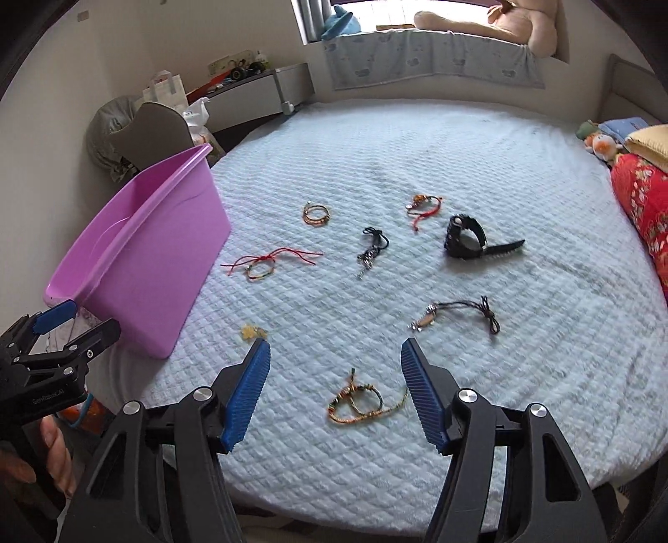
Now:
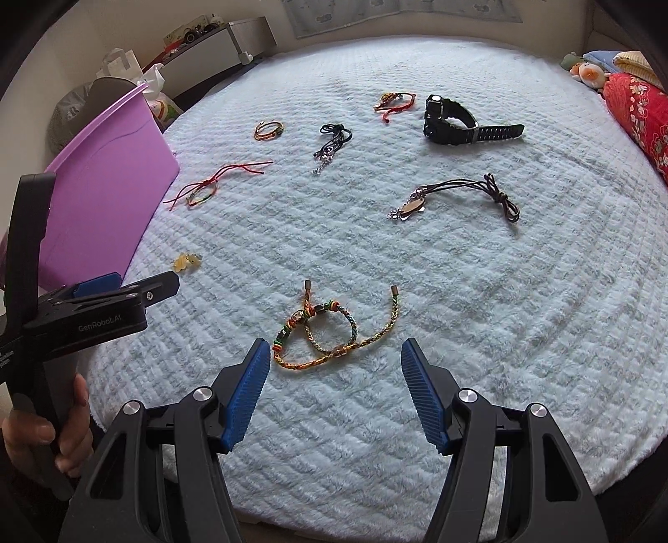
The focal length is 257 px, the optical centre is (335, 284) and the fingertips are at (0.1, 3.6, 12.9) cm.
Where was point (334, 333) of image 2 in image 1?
[368, 403]
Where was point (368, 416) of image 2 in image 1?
[384, 452]
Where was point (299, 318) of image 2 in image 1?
[347, 392]
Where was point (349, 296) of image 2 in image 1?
[379, 381]
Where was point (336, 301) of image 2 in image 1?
[371, 384]
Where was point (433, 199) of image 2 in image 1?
[441, 314]
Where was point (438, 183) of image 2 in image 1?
[447, 302]
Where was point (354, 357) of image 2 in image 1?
[379, 418]
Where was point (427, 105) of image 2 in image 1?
[449, 224]
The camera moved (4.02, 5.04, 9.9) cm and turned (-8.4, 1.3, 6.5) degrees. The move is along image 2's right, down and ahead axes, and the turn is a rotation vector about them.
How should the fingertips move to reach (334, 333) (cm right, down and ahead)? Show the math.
Match in image 1: (368, 403)
Lens distortion: too large to triangulate
Estimated depth ≈ 16.2 cm
Right of the camera = (x - centre x) · depth / focal length = (334 - 335) · 16.2 / 257 = -0.1 cm
Down from the camera = (y - centre y) · depth / focal length = (333 - 284) · 16.2 / 257 = 3.1 cm
Offset = (right, down, depth) - fingertips = (-0.1, 3.1, 16.2) - (0.1, 3.6, 12.9) = (-0.2, -0.5, 3.3) cm
If I closed now, would that point be between the fingertips? no
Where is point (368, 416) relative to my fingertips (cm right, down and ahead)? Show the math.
Match in image 1: (384, 452)
Lens distortion: too large to triangulate
Estimated depth ≈ 13.4 cm
Right of the camera ≈ 1.9 cm
Down from the camera ≈ 7.6 cm
Offset = (right, down, depth) - fingertips = (1.9, 7.6, 13.4) - (0.1, 3.6, 12.9) = (1.8, 4.0, 0.5) cm
If I closed now, would that point be between the fingertips? no
